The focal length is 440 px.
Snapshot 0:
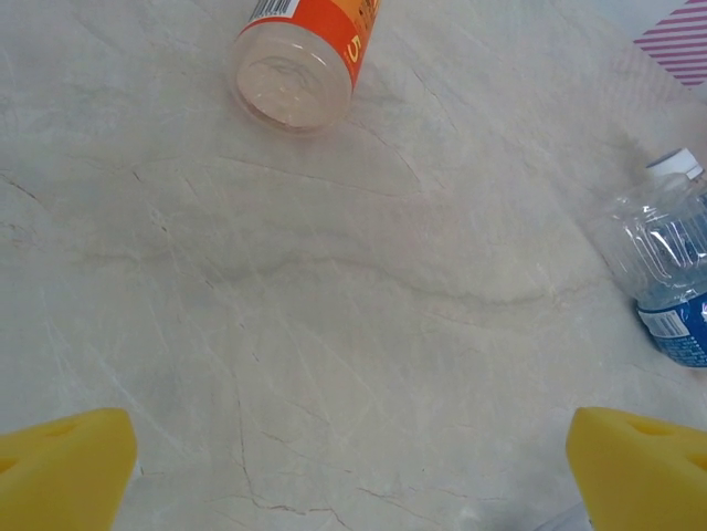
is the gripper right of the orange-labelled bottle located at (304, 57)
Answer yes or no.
Yes.
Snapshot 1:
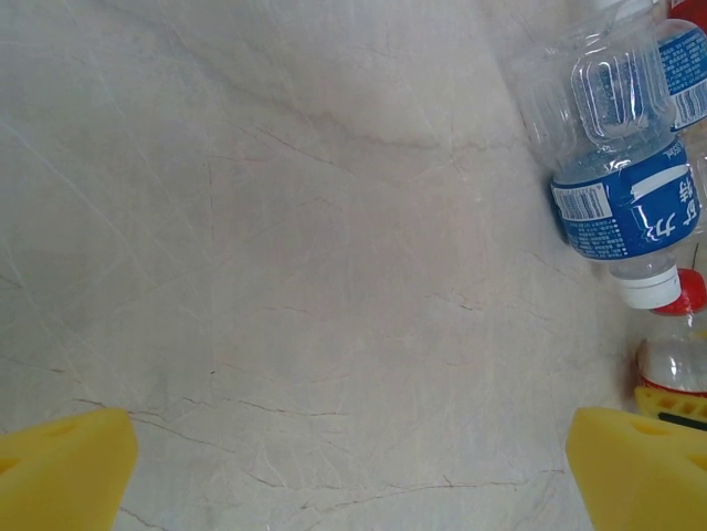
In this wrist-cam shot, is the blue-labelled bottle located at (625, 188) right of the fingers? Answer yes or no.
Yes.
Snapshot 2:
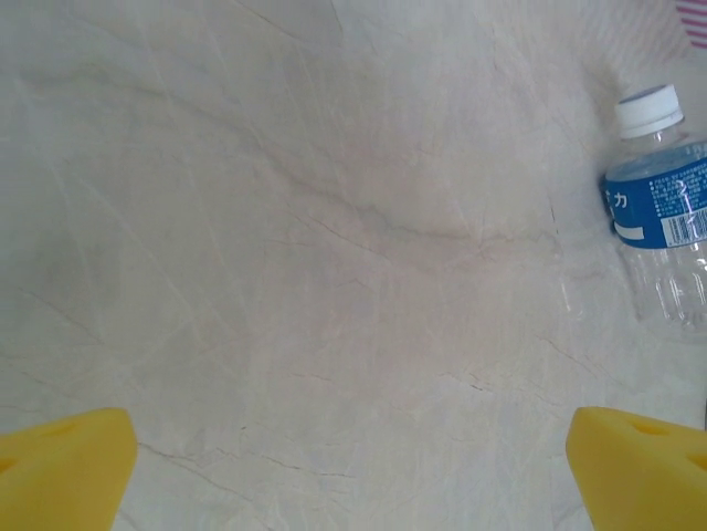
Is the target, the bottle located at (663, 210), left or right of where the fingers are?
Right.
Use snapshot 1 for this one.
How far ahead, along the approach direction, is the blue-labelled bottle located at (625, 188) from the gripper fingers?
5.2 inches.
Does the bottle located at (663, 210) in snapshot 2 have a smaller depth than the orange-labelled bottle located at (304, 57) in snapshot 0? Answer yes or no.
No.
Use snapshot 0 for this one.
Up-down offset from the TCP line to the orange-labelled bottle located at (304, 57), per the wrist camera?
Up by 2.8 inches.
